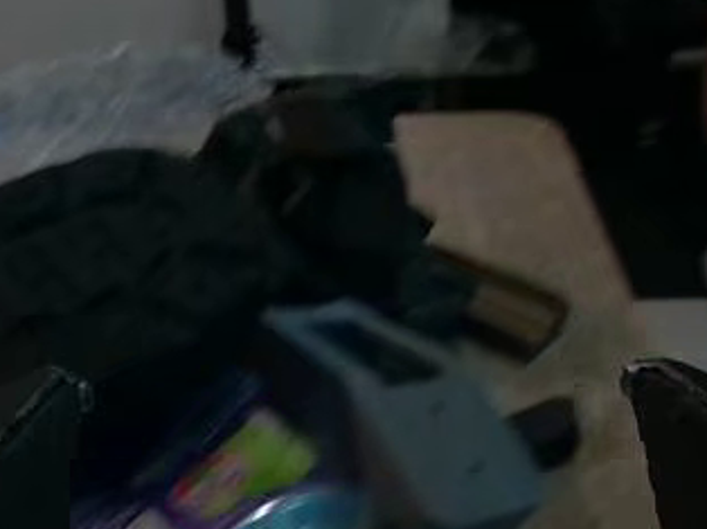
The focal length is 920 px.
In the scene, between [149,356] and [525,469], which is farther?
[525,469]

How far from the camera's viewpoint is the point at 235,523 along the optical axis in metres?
0.197

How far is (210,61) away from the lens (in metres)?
0.385

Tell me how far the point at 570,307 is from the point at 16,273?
0.779 feet

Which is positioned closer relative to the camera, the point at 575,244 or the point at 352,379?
the point at 352,379

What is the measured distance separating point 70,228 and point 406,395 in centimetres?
9.8

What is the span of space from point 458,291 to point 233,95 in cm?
12.7

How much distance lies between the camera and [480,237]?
0.428 m

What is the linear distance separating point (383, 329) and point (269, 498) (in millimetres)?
84

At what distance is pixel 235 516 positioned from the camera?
20.0 centimetres

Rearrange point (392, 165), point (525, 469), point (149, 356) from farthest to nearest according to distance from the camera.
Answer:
point (392, 165)
point (525, 469)
point (149, 356)

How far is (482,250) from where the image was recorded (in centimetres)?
41.9

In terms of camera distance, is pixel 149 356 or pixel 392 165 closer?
pixel 149 356

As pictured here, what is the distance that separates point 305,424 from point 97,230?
75 millimetres

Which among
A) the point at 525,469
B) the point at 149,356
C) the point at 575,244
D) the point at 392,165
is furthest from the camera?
the point at 575,244

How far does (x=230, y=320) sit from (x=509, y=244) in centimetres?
22.6

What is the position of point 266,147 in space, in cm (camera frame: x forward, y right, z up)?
(30.2, -2.9, 3.8)

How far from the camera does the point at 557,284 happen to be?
0.396m

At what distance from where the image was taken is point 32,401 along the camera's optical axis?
0.091m

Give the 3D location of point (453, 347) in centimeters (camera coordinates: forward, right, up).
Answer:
(34.9, 3.7, -3.1)

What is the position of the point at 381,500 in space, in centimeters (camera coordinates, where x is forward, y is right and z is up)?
(23.4, 0.7, -6.0)

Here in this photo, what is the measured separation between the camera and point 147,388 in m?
0.211

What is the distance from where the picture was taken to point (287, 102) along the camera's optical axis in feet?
1.030
